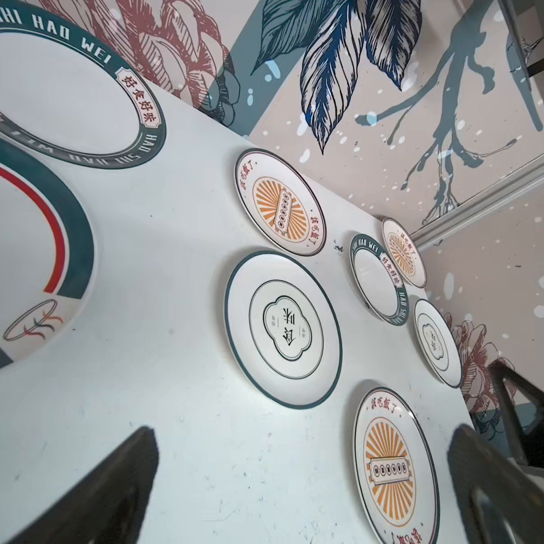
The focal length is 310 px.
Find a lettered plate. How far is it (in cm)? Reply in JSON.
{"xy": [280, 318], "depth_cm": 37.6}
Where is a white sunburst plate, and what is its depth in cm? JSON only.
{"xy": [280, 202], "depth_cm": 48.0}
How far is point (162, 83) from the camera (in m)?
0.423
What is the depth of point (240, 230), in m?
0.401
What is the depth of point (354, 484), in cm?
35.1
